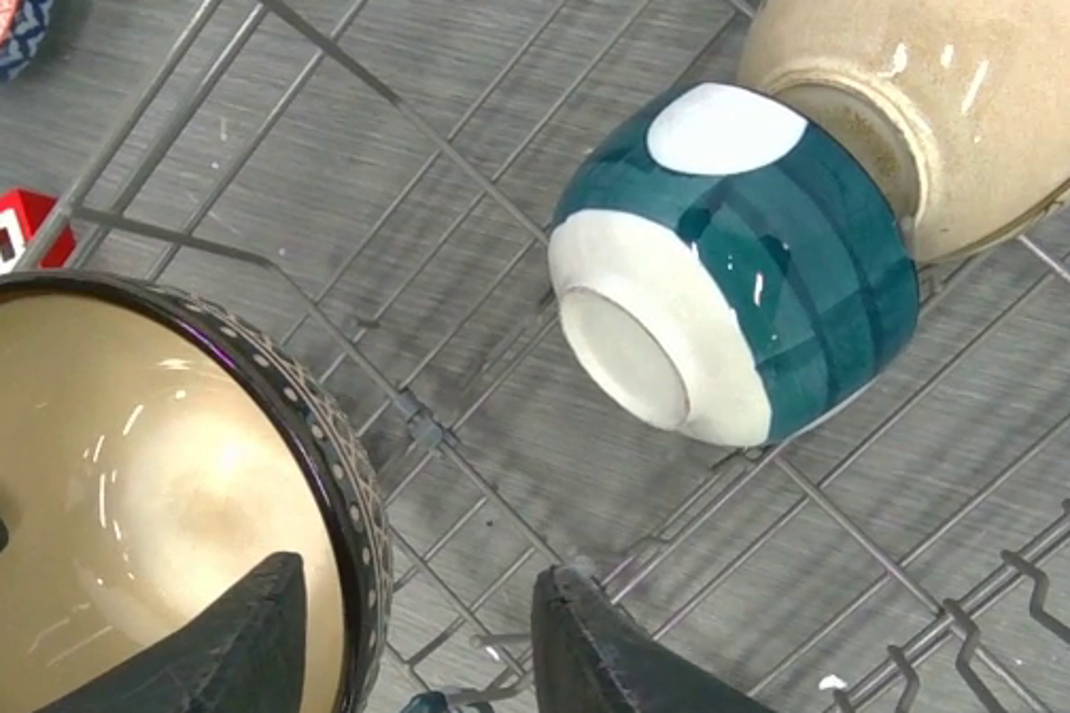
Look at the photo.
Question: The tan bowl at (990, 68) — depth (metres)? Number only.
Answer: 0.232

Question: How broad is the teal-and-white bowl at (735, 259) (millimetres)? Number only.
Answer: 102

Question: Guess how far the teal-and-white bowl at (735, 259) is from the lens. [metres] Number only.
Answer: 0.239

